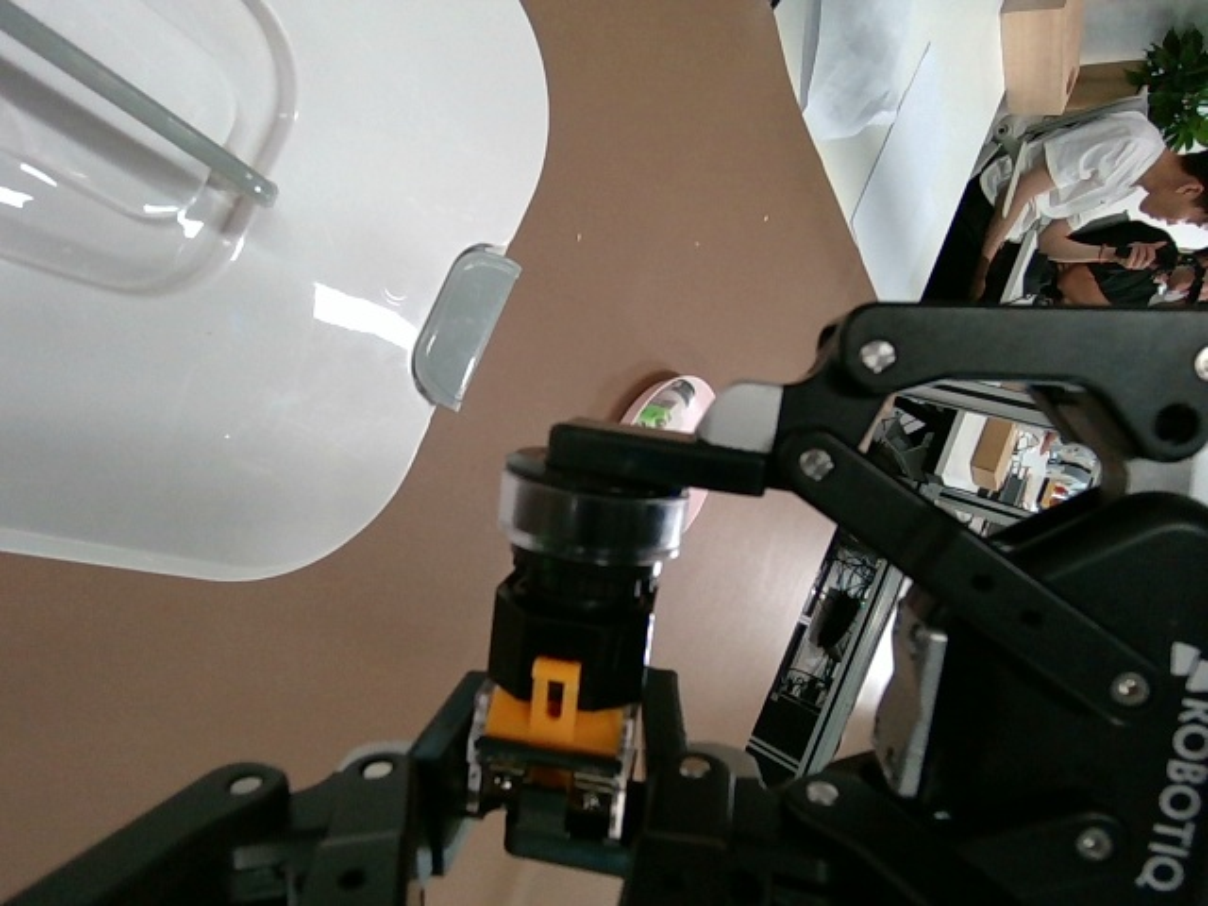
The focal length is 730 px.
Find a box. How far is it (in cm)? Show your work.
Position in the image: (1042, 29)
Endpoints: (1003, 57), (1078, 57)
Size in pixels = 1078 - 1003 = 75 px
Real size ≈ 12.0 cm
Distance = focal length * real size / size in pixels = 730 * 12.0 / 75 = 116.8 cm
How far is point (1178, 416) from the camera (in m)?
0.12
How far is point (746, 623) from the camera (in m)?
1.04
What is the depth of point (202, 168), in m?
0.20
